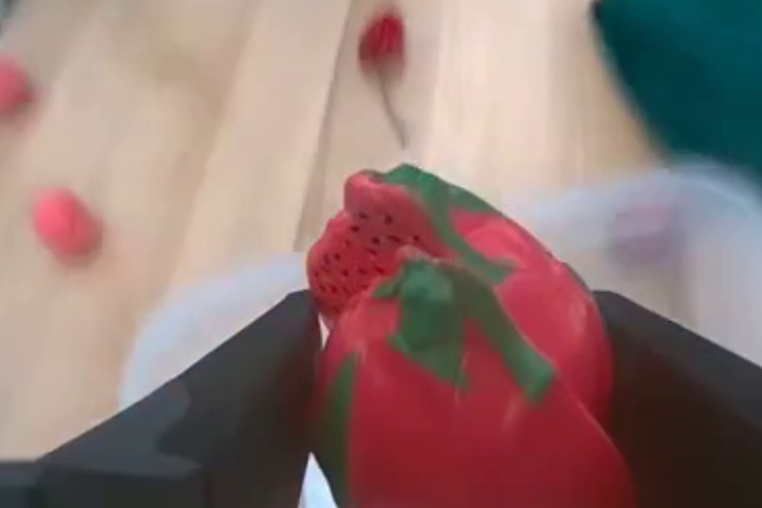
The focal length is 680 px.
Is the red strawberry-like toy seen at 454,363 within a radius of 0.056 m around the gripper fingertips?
Yes.
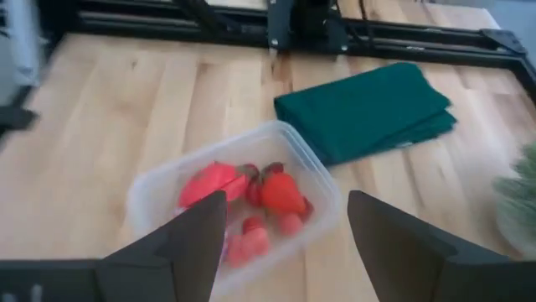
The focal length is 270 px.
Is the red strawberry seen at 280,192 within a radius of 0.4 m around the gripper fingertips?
Yes.
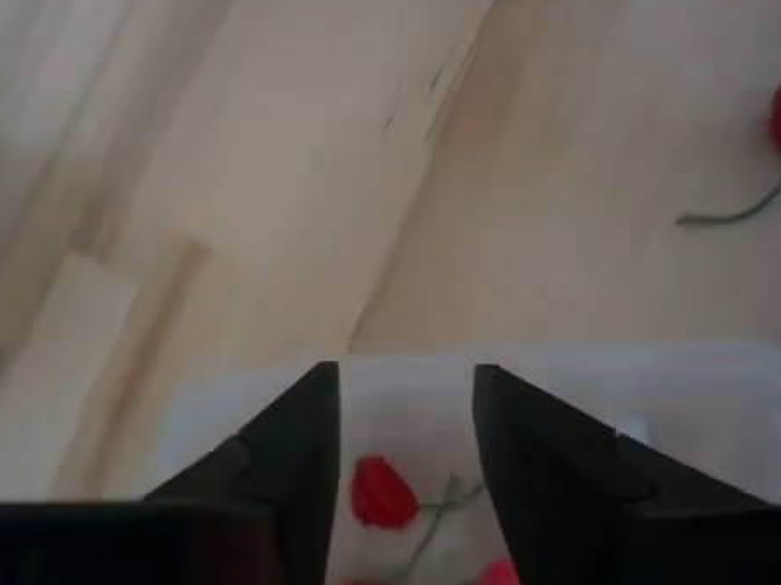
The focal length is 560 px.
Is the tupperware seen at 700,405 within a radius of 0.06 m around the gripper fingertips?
No.
